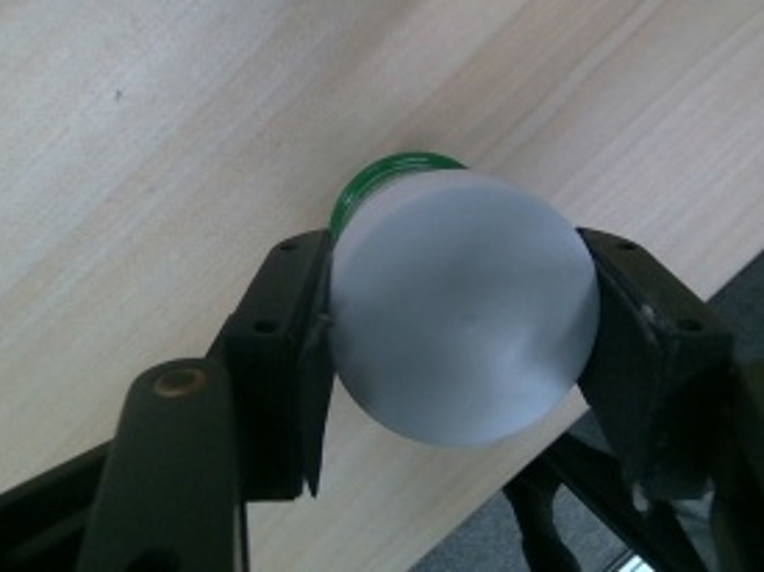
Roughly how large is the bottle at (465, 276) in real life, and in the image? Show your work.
True size ~ 4.1 cm
Edges: (465, 170), (465, 445)
Size in the image = 445 - 170 = 275 px
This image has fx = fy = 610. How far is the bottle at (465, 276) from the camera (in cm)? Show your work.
Depth = focal length * true size / size in the image = 610 * 4.1 / 275 = 9.1 cm
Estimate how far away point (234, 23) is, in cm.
14.8
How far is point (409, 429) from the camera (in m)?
0.090
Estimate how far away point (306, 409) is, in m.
0.078
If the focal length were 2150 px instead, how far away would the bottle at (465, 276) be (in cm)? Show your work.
Depth = focal length * true size / size in the image = 2150 * 4.1 / 275 = 32.1 cm
